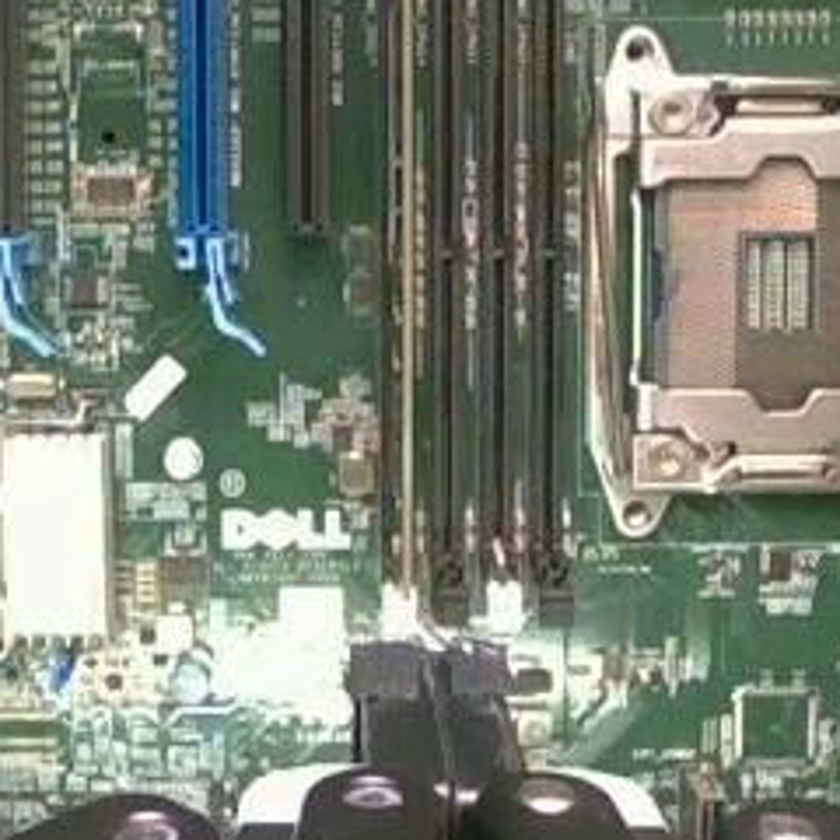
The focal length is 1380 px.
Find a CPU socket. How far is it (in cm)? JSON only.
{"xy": [775, 218], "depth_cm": 27.9}
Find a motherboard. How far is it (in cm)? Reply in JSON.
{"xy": [439, 201], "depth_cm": 27.9}
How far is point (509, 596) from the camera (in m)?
0.280
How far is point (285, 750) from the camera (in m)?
0.285
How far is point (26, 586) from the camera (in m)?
0.274
